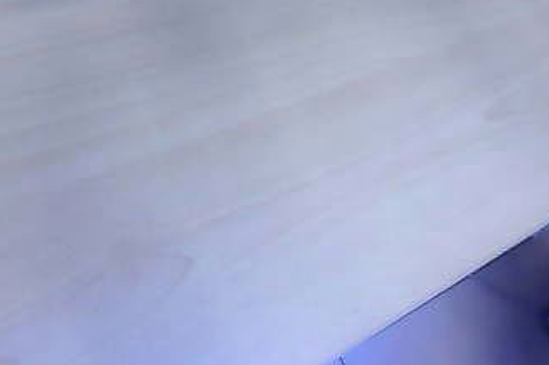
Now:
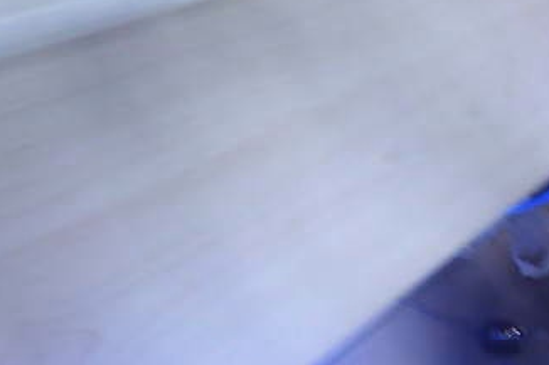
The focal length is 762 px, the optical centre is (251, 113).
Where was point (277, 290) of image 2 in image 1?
[368, 237]
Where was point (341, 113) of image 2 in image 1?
[443, 64]
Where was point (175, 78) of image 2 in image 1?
[279, 13]
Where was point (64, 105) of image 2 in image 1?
[168, 30]
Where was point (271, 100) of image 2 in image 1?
[374, 44]
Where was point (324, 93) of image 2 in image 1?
[427, 42]
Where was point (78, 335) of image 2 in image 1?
[171, 260]
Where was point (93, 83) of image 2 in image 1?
[197, 11]
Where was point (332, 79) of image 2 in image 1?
[437, 29]
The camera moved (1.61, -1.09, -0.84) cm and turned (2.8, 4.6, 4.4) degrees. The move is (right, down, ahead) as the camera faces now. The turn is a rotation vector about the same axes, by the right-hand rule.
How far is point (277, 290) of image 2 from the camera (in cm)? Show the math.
In image 1: (368, 237)
Lens distortion: small
Without the rotation = (368, 237) rotated by (-2.8, -4.6, -4.4) degrees = (317, 267)
Parallax in x = 317 - 277 = 40 px
Pixels from centre = 317 - 251 = 66 px
Depth = (focal length * move right - pixels from centre * move ahead) / parallax = (762 * 1.61 - 66 * (-0.84)) / 40 = (1226.82 - (-55.44)) / 40 = 1282.26 / 40 = 32.1 cm
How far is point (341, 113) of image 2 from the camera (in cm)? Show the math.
In image 1: (443, 64)
Lens distortion: small
Without the rotation = (443, 64) rotated by (-2.8, -4.6, -4.4) degrees = (376, 90)
Parallax in x = 376 - 341 = 35 px
Pixels from centre = 376 - 251 = 125 px
Depth = (focal length * move right - pixels from centre * move ahead) / parallax = (762 * 1.61 - 125 * (-0.84)) / 35 = (1226.82 - (-105)) / 35 = 1331.82 / 35 = 38.1 cm
